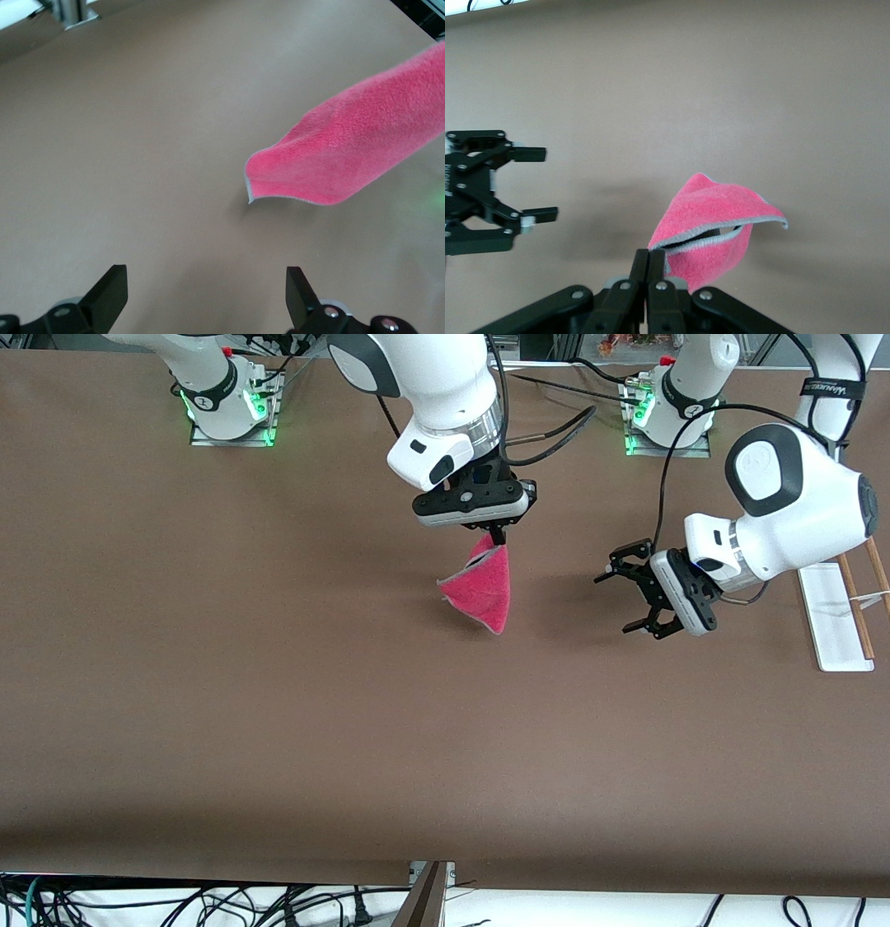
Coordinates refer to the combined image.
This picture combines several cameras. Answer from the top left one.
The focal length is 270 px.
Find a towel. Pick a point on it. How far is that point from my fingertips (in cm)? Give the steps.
Where the fingertips would meet: pixel (208, 272), depth ≈ 16.4 cm
Towel: pixel (361, 143), depth ≈ 26.0 cm
Forward = object depth − fingertip depth = 26.0 − 16.4 = 9.6 cm
Right of the fingertips ≈ 14.3 cm
Down from the fingertips ≈ -8.8 cm
Distance = √(forward² + right² + down²) = √(9.6² + 14.3² + (-8.8)²) = 19.3 cm
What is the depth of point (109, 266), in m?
0.344
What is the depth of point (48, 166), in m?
0.366
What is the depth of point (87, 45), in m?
0.470
